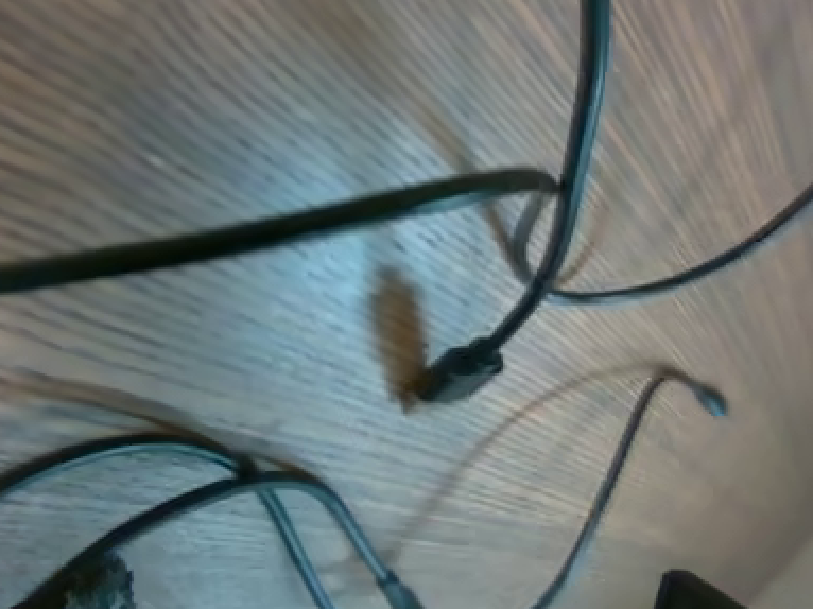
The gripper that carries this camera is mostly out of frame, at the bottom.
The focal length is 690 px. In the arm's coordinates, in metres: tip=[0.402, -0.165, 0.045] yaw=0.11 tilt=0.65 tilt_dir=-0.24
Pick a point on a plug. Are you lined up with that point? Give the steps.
Plug: pixel (461, 368)
Spot straight below the gripper: (218, 368)
Gap right in the image ≈ 0.058 m
Gap up in the image ≈ -0.022 m
Image right, in the arm's axes = (cos(yaw), sin(yaw)) = (cos(0.11), sin(0.11)) = (0.994, 0.110)
Image up, in the arm's axes = (-sin(yaw), cos(yaw)) = (-0.110, 0.994)
Move = gap right × image right + gap up × image up = 0.058 × (0.994, 0.110) + (-0.022) × (-0.110, 0.994) = (0.060, -0.015) m
Goal = tip + move = (0.402, -0.165) + (0.060, -0.015) = (0.462, -0.180) m
Distance to move = √(0.060² + (-0.015)²) = 0.062 m
Lined up (within 0.02 m)? 0.062 ≥ 0.02, so no
